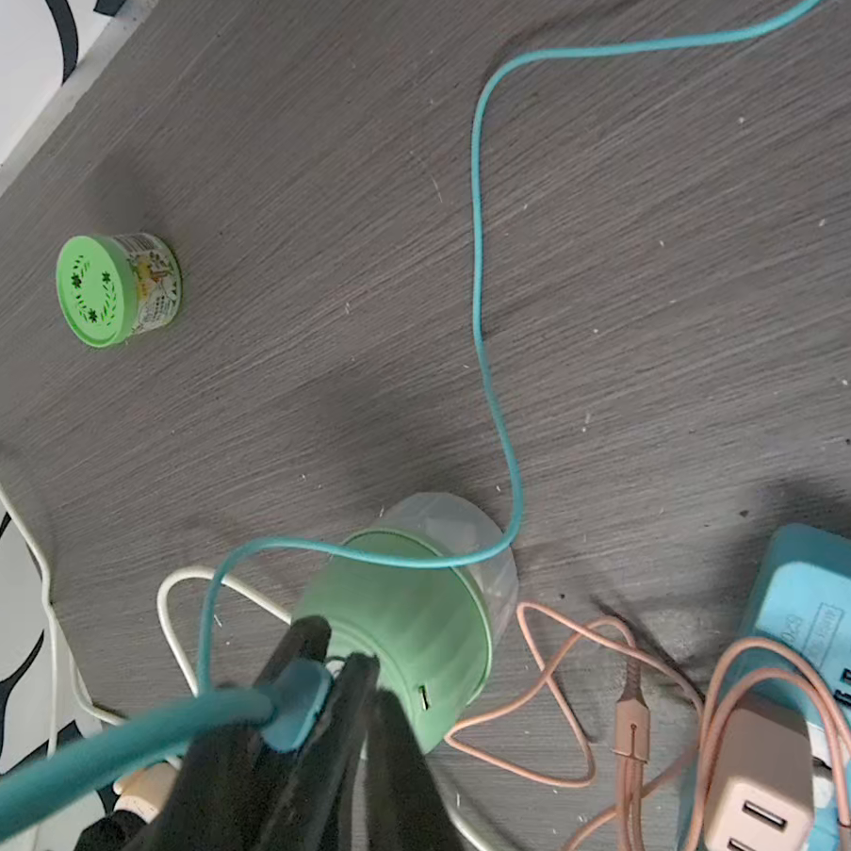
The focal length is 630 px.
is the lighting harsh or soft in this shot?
it's fairly soft and even, with only faint, blurry shadows on the surface.
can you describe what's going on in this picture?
a dark gripper is holding the end of a teal cable over a grey wood-grain surface. below it is a mint green object with a clear part, and a small bright green container sits off to the left. pink cables, a pink plug-in charger and a blue power strip or similar box are bunched in the lower right.
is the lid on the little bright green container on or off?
the lid is on.
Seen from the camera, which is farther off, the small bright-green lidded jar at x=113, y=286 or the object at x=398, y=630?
The small bright-green lidded jar, I'd say.
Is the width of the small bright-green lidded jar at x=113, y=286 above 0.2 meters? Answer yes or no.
no
